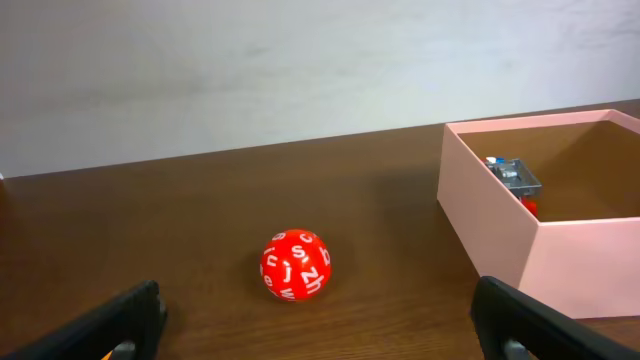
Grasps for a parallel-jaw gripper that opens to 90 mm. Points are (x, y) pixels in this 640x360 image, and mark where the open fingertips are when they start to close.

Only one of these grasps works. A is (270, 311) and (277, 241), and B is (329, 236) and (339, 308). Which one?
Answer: A

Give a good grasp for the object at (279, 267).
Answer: [[249, 267], [346, 274]]

